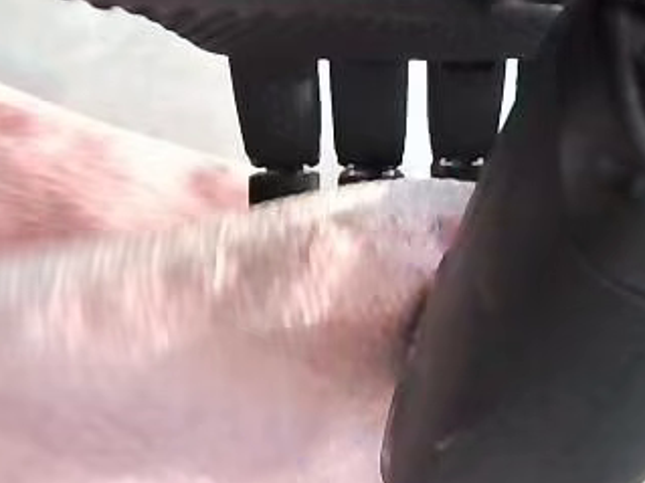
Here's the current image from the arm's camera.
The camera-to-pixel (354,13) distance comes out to 68 millimeters.
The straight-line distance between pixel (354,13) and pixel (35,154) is 151 millimeters.
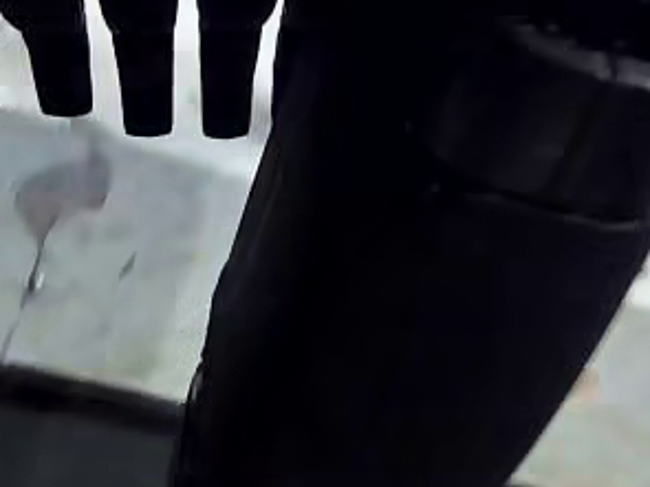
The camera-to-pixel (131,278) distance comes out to 277 millimeters.
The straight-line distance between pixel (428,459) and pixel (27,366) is 293 millimeters.
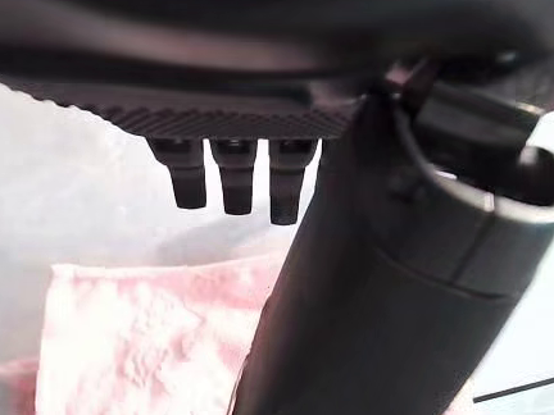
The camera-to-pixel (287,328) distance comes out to 79 millimeters.
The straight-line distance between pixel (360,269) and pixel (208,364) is 258 millimeters.
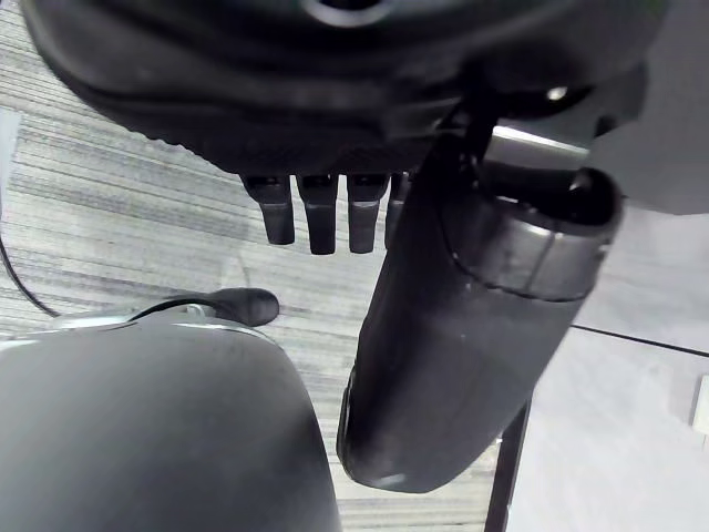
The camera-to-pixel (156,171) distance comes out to 537 millimeters.
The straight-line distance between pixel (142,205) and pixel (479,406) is 623 millimeters.
